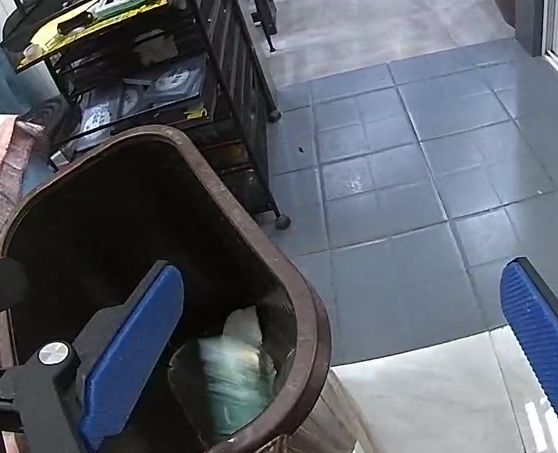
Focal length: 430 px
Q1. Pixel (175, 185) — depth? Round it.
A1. about 40 centimetres

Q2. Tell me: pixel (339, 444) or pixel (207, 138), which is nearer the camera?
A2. pixel (339, 444)

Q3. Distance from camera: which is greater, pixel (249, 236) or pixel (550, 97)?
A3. pixel (550, 97)

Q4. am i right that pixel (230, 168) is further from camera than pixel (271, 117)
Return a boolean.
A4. false

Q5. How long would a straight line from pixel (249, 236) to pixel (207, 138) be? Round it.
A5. about 60 centimetres

